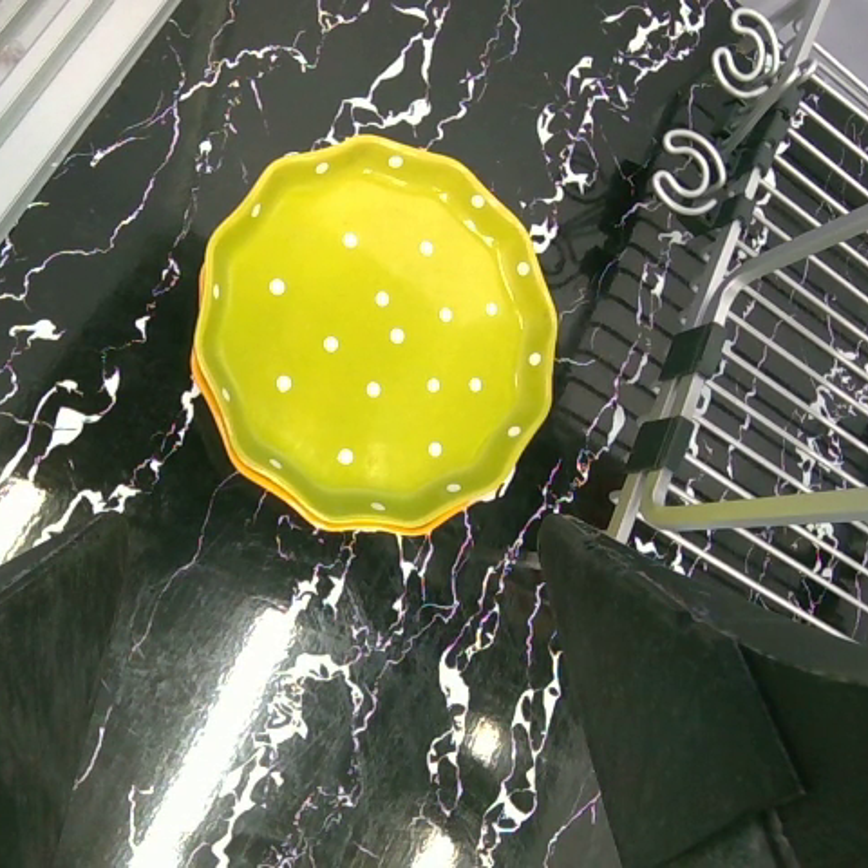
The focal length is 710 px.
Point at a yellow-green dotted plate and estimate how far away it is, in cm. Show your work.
Location: (375, 344)
Edges: (360, 529), (389, 141)
Span in the image = sqrt((389 - 360)^2 + (529 - 141)^2) = 389 px
Actual span: about 19.6 cm
Depth = focal length * actual span / span in the image = 710 * 19.6 / 389 = 35.8 cm
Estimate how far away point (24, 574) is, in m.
0.104
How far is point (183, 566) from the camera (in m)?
0.350
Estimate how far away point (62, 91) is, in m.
0.365
